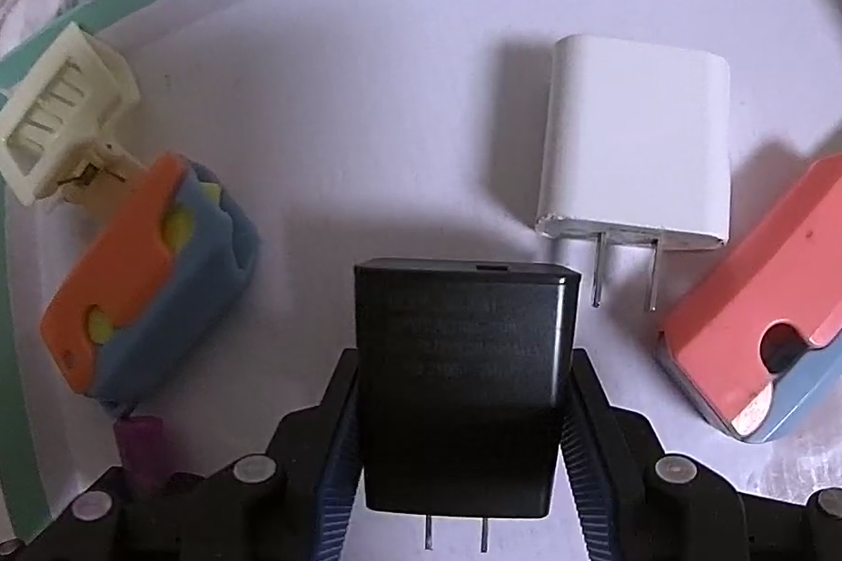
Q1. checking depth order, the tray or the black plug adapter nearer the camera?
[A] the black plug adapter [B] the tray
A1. A

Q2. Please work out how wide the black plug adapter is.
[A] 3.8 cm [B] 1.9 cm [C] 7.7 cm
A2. A

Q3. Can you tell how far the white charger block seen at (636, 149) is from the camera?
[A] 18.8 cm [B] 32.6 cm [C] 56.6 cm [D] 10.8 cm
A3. D

